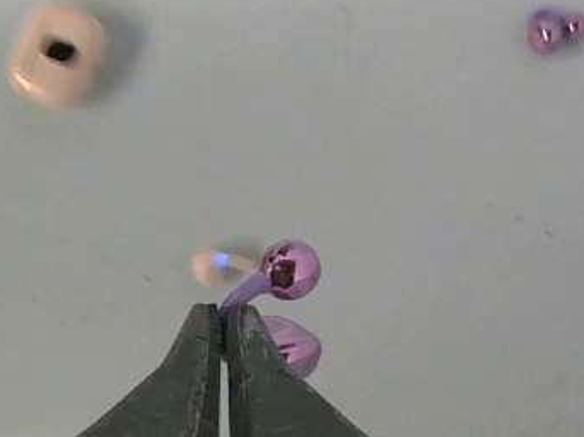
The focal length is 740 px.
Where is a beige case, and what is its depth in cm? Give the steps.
Location: (60, 46)
Endpoints: (40, 101), (75, 9)
Apparent size = sqrt((75 - 40)**2 + (101 - 9)**2) = 98 px
Actual size ~ 5.1 cm
Distance = focal length * actual size / apparent size = 740 * 5.1 / 98 = 38.5 cm
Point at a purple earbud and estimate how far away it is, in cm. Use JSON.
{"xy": [286, 277], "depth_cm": 15.0}
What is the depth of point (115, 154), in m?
0.395
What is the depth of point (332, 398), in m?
0.365
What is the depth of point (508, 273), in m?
0.363
